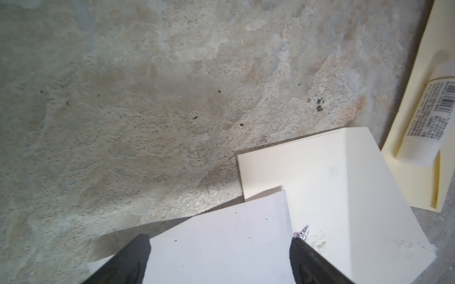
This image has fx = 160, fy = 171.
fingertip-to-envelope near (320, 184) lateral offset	Right 10.0 cm
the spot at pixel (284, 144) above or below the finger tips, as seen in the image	Above
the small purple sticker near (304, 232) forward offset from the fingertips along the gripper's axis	4.6 cm
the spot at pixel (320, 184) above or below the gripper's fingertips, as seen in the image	Above
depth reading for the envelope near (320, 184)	15.6 cm
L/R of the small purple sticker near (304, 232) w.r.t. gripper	Right
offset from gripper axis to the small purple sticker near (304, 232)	Right 8.6 cm / down 5.3 cm
